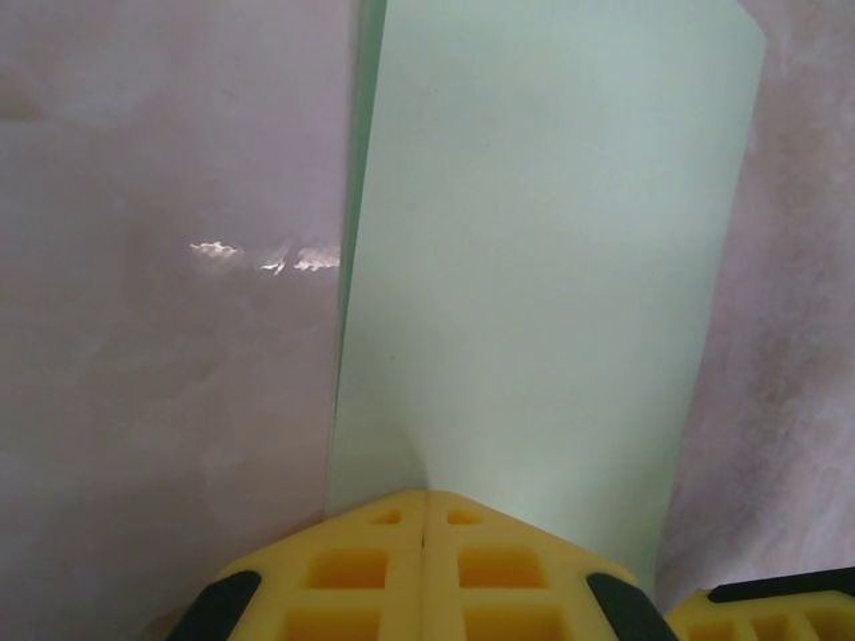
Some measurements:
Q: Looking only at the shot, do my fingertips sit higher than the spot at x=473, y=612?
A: yes
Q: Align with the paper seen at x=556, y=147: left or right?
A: right
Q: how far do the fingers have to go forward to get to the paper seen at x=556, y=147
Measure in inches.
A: 1.2
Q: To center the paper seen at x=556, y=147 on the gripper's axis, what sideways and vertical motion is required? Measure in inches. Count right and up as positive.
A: 0.9, 2.3
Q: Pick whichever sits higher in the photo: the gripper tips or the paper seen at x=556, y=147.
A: the paper seen at x=556, y=147
